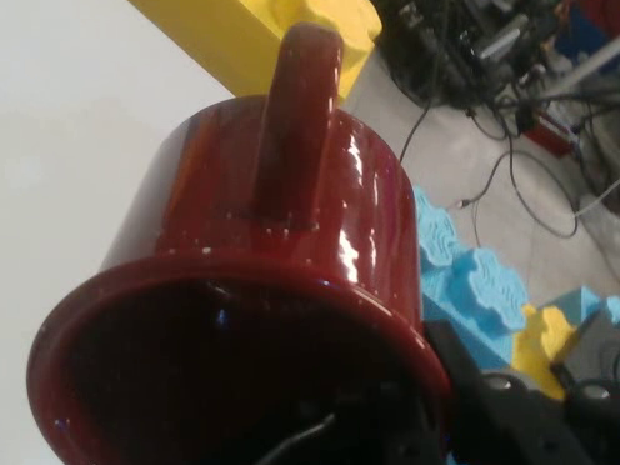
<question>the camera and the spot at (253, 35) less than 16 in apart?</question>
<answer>No.</answer>
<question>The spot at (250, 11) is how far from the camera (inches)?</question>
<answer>34.6 in.</answer>
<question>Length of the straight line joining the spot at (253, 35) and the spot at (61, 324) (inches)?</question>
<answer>31.1 in.</answer>
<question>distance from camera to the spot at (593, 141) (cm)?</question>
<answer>276.4 cm.</answer>
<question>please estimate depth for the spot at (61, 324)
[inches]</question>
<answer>5.7 in.</answer>
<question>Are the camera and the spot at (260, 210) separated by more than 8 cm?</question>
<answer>Yes.</answer>
